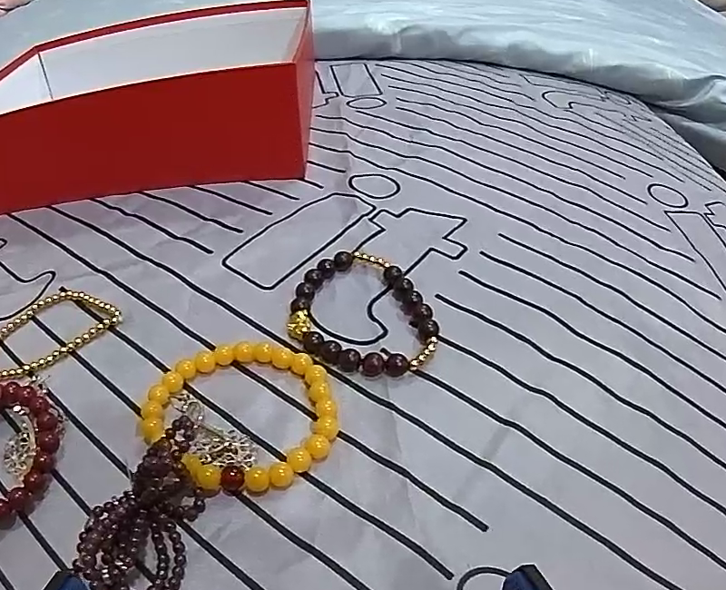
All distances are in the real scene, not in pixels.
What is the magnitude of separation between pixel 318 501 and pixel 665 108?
0.50 metres

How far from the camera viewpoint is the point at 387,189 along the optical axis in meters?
0.29

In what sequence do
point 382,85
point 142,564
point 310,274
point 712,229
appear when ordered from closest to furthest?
1. point 142,564
2. point 310,274
3. point 712,229
4. point 382,85

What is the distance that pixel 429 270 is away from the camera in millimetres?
237

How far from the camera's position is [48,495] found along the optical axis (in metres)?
0.16

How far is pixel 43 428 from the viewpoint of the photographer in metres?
0.17

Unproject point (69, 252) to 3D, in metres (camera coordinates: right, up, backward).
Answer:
(-0.142, 0.027, -0.252)

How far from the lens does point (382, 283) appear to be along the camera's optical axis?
23.2cm

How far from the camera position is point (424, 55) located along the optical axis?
0.45 m

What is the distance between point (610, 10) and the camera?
64.6cm

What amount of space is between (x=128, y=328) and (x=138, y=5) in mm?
530

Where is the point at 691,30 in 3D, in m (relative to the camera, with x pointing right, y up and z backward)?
(0.509, 0.442, -0.699)

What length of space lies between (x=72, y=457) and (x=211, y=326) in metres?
0.07

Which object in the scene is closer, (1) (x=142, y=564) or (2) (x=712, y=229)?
(1) (x=142, y=564)

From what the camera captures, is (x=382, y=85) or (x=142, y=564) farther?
(x=382, y=85)

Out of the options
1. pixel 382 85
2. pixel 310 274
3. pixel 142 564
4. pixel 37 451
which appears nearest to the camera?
pixel 142 564

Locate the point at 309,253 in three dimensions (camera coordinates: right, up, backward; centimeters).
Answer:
(-2.3, 1.8, -24.5)

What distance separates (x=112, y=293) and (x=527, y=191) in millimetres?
211

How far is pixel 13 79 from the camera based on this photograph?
35.5cm

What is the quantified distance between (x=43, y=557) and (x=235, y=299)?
12.3cm

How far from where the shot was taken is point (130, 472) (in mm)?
164

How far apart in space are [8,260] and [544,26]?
0.49 m

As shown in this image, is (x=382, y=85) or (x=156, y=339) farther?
(x=382, y=85)
